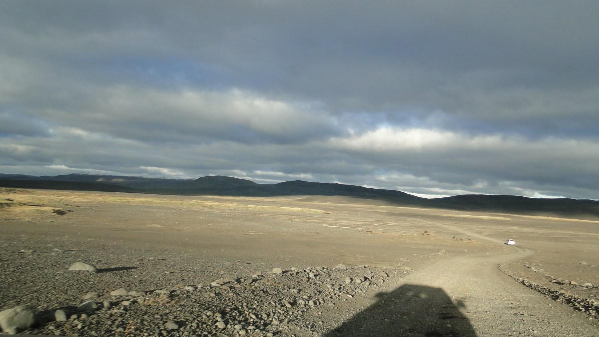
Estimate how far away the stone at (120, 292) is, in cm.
732.4
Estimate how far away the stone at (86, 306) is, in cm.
625.0
